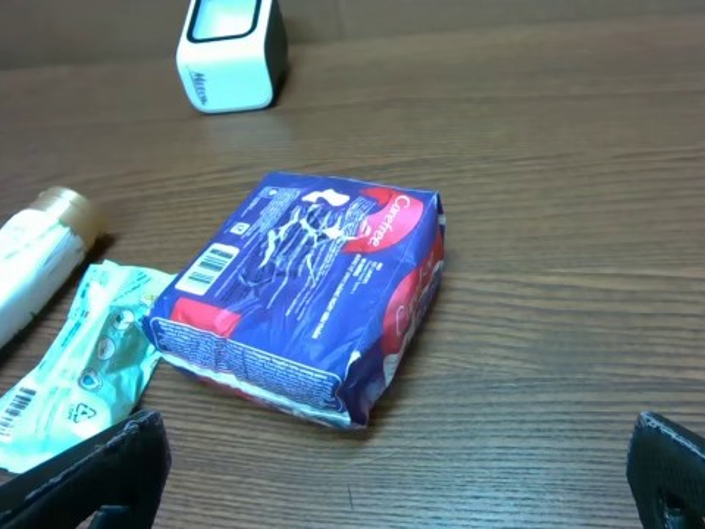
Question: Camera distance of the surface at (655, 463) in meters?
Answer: 0.080

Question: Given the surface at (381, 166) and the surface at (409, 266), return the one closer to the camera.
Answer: surface at (409, 266)

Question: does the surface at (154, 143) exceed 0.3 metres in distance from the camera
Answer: Yes.

